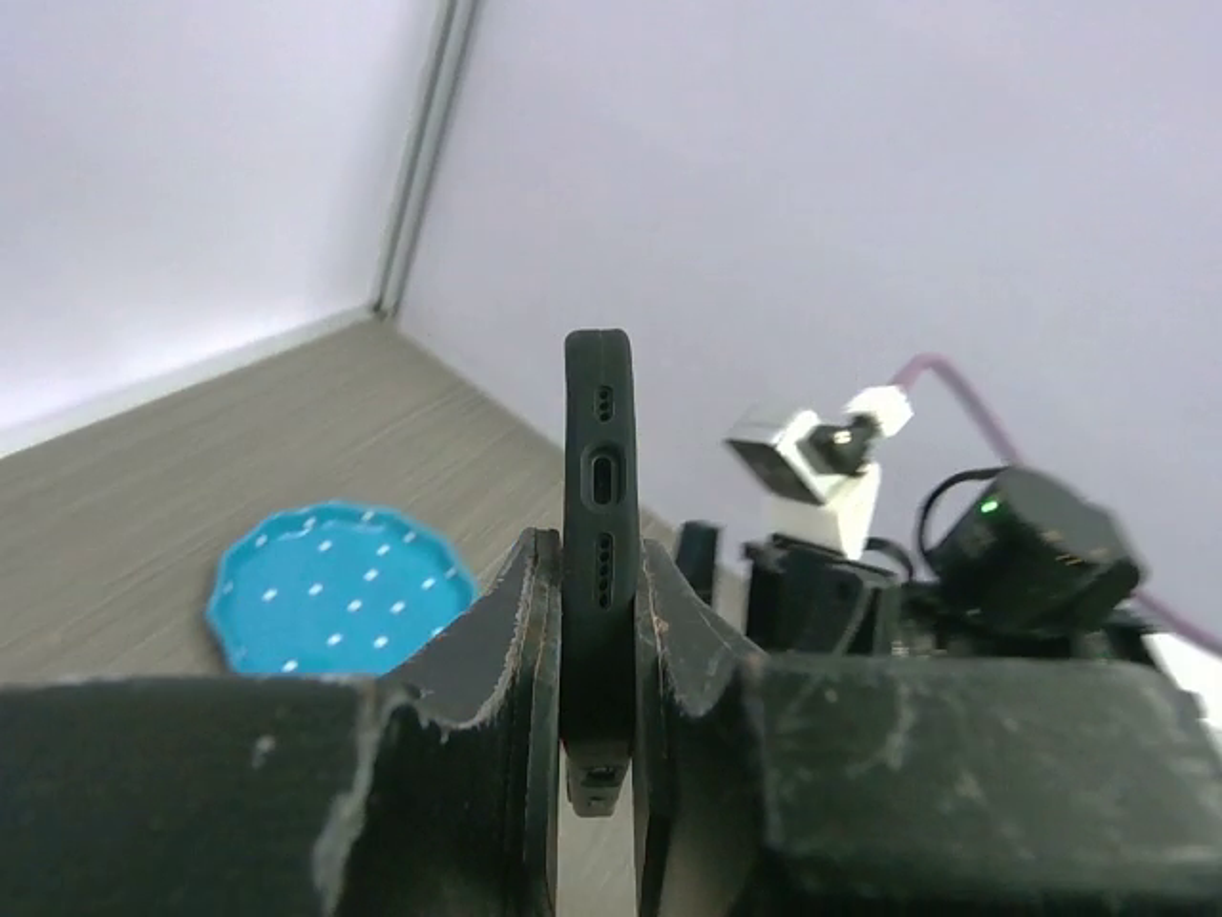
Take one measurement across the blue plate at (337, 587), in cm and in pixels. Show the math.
True span ~ 19.5 cm
Edges: (214, 588), (476, 588)
Apparent span = 476 - 214 = 262 px
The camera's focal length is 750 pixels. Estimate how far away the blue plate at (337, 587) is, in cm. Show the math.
Depth = focal length * true span / apparent span = 750 * 19.5 / 262 = 55.8 cm
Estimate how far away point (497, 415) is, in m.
0.84
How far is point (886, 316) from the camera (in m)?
0.68
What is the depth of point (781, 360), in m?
0.74
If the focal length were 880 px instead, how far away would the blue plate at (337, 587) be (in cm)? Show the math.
Depth = focal length * true span / apparent span = 880 * 19.5 / 262 = 65.5 cm
